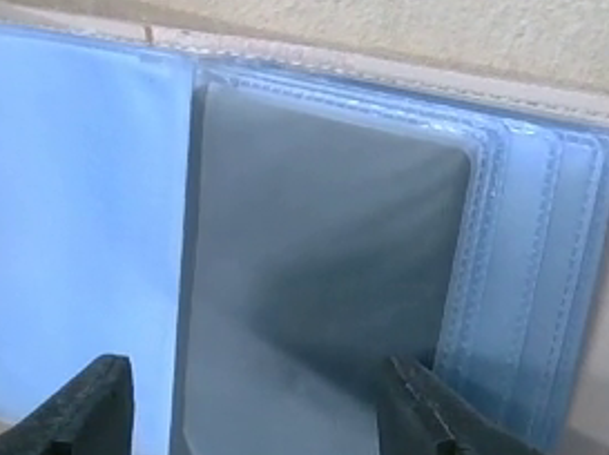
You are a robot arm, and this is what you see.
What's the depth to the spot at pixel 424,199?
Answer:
It's roughly 5.7 inches from the lens.
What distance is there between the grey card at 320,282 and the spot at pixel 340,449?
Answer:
Around 1.3 inches, point to point.
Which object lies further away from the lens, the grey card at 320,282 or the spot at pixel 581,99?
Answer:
It's the grey card at 320,282.
